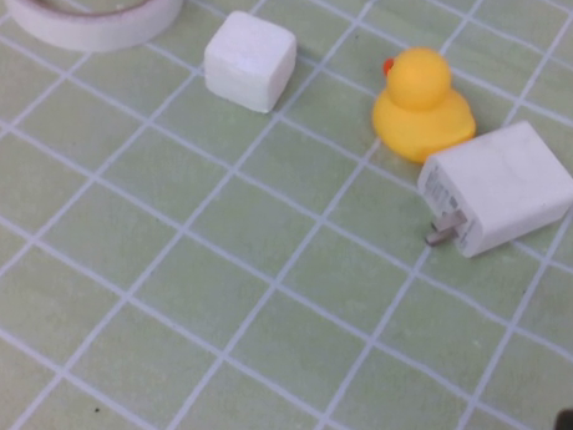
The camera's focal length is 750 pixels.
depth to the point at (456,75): 16 inches
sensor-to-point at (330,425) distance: 12 inches
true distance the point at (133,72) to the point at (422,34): 6 inches
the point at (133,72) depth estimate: 16 inches
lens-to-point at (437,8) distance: 18 inches
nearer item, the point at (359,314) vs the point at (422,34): the point at (359,314)
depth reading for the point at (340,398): 12 inches
